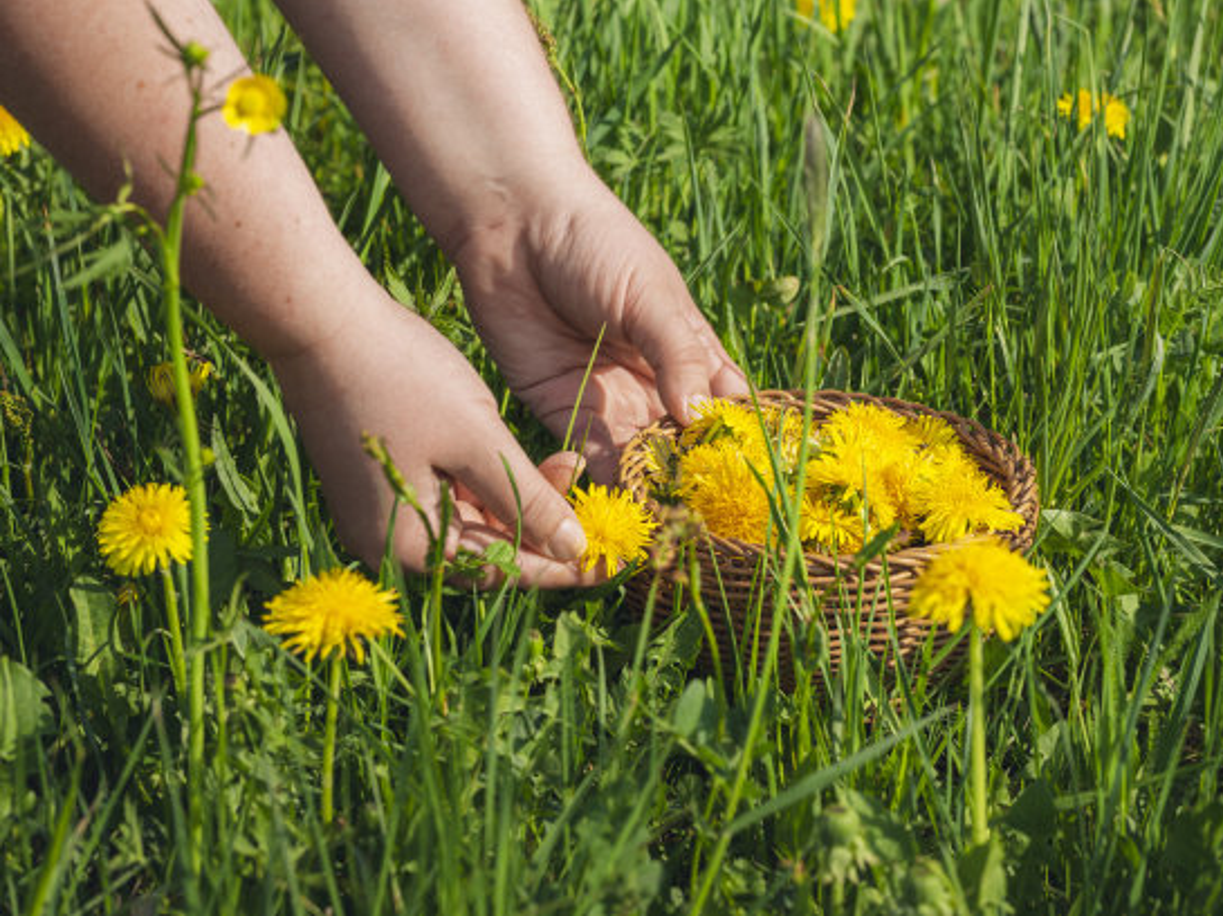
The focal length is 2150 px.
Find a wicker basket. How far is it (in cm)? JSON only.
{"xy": [826, 575], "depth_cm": 79.7}
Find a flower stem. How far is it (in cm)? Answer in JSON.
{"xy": [187, 472], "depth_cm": 66.3}
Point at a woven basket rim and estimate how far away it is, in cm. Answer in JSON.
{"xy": [826, 407], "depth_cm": 92.0}
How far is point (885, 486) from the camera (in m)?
0.854
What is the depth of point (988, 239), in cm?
101.0
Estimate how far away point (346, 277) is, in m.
0.790
